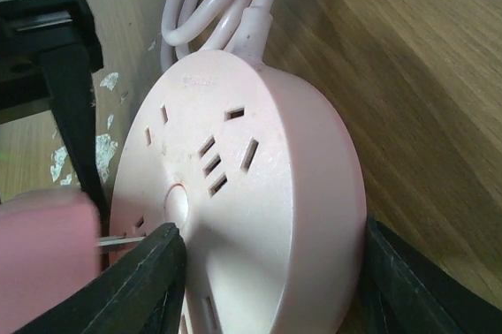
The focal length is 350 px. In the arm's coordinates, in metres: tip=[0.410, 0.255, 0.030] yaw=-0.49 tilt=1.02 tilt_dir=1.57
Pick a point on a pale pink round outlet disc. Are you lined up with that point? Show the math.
Pale pink round outlet disc: pixel (239, 155)
Going straight down, the gripper lands at: (272, 242)
Error right in the picture ≈ 0.002 m
Error up in the picture ≈ 0.020 m
Picture right, in the arm's axes = (cos(yaw), sin(yaw)) = (cos(-0.49), sin(-0.49)) = (0.882, -0.471)
Picture up, in the arm's axes = (-sin(yaw), cos(yaw)) = (0.471, 0.882)
Move = error right × picture right + error up × picture up = 0.002 × (0.882, -0.471) + 0.020 × (0.471, 0.882) = (0.011, 0.017) m
New position = tip + move = (0.410, 0.255) + (0.011, 0.017) = (0.421, 0.272) m
Distance to move = √(0.011² + 0.017²) = 0.02025 m
Lined up (within 0.02 m)? 0.02025 ≥ 0.02, so no
